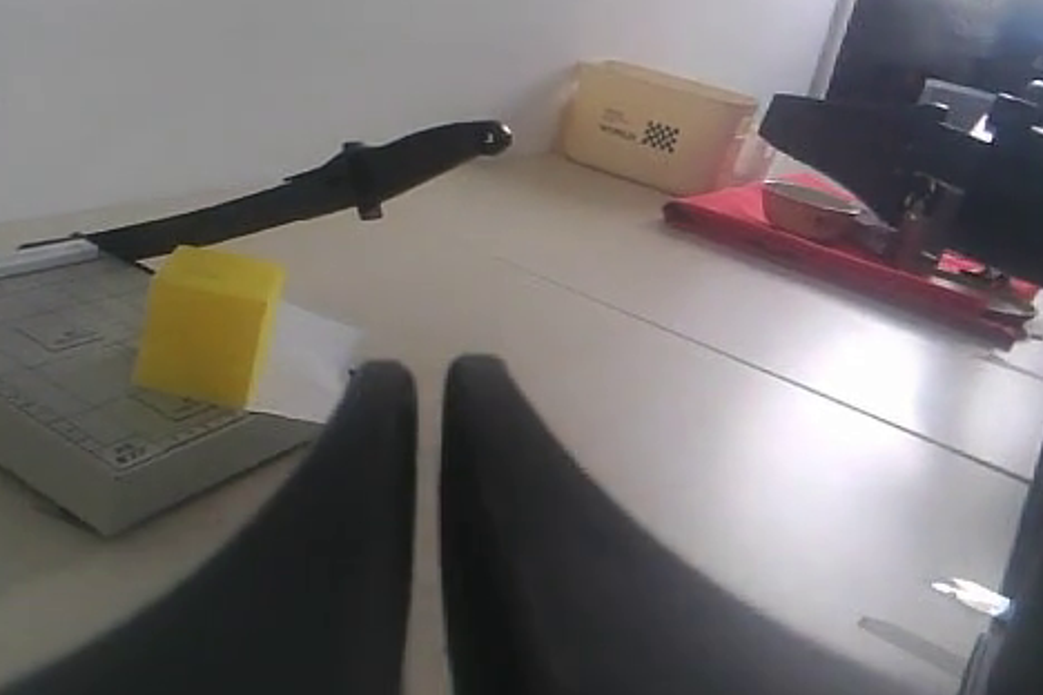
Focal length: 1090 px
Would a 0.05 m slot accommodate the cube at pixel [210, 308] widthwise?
no
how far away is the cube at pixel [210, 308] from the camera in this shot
about 21.9 in
